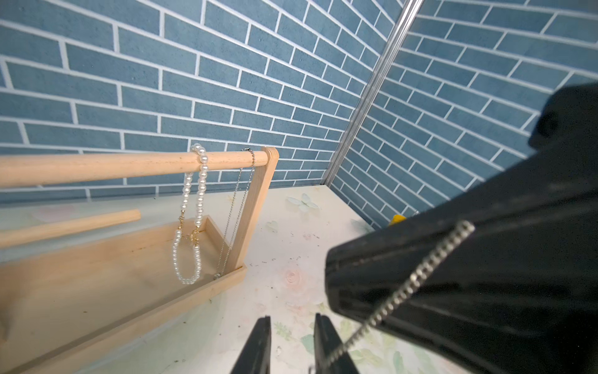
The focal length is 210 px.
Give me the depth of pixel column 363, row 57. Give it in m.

0.66 m

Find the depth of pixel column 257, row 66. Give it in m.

0.48 m

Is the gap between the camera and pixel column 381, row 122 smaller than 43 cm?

no

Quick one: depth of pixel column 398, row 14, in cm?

65 cm

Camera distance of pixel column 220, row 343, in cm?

31 cm

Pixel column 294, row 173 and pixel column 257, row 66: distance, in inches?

15 in

